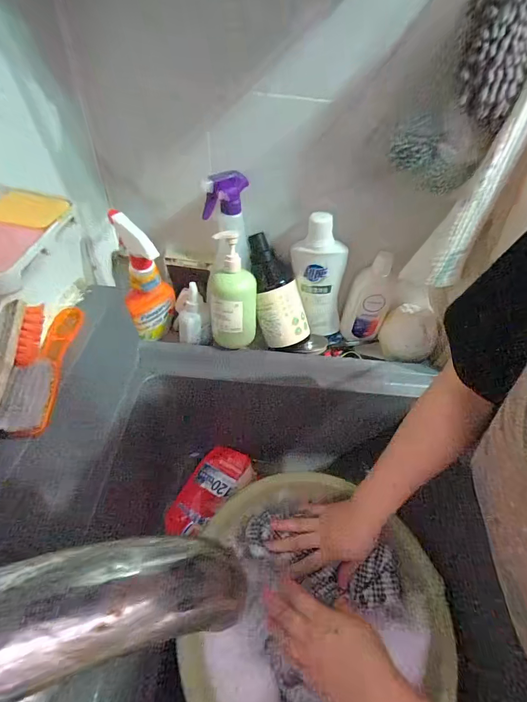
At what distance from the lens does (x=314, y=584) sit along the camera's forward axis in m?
0.498

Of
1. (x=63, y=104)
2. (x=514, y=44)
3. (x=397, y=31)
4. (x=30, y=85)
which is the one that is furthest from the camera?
(x=397, y=31)

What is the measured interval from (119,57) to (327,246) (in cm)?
38.1

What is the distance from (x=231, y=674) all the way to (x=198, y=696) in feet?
0.144

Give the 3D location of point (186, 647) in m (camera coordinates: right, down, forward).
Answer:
(-0.099, 0.380, 0.432)

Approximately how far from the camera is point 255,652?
44.5 cm

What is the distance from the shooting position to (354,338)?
675 millimetres

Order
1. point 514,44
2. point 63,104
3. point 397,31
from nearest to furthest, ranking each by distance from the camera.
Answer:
point 514,44 < point 63,104 < point 397,31

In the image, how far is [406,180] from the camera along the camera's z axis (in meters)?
0.562

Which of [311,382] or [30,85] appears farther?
[311,382]

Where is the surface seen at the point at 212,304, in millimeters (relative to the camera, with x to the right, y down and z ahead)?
(-82, -75, 545)

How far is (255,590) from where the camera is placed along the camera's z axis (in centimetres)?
48.6

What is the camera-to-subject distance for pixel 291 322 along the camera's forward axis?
600 mm

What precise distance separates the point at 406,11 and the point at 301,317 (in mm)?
461

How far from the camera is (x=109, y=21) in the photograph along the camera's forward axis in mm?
391

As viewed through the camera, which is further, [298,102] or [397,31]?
[397,31]

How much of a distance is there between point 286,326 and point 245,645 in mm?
466

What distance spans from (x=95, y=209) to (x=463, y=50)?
524mm

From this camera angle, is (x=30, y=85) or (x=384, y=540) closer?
(x=30, y=85)

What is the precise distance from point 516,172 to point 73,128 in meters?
0.581

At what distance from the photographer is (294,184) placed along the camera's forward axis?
56.6 centimetres

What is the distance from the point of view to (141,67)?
1.507ft

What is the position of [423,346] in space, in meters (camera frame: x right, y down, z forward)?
(0.302, -0.008, 0.638)
